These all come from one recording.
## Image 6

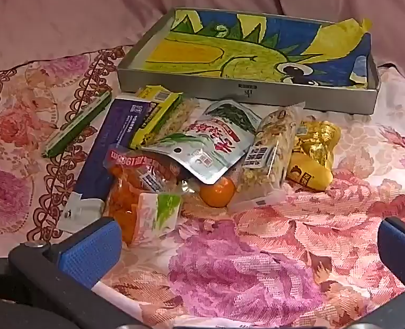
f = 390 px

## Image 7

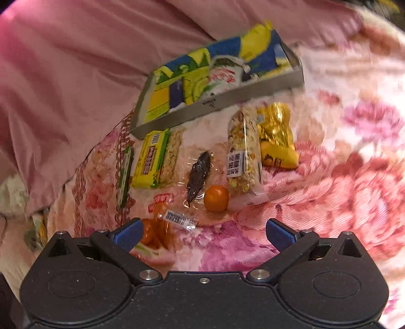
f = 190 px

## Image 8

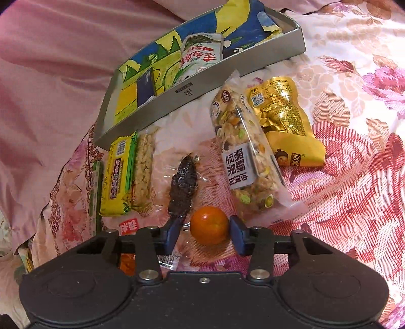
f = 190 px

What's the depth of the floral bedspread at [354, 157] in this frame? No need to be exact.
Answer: 116 millimetres
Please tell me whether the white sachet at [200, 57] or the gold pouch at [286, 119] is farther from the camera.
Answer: The white sachet
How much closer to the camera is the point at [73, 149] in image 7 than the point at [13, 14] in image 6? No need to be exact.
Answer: 148 millimetres
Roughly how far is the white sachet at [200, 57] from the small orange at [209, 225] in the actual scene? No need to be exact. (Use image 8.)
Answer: 232 millimetres
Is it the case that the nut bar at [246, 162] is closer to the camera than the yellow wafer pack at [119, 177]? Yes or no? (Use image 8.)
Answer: Yes
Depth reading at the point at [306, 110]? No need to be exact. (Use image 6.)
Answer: 495 millimetres
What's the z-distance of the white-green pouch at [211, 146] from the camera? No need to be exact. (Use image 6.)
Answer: 407 millimetres
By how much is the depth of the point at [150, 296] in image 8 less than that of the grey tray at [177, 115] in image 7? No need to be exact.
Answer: 283 millimetres
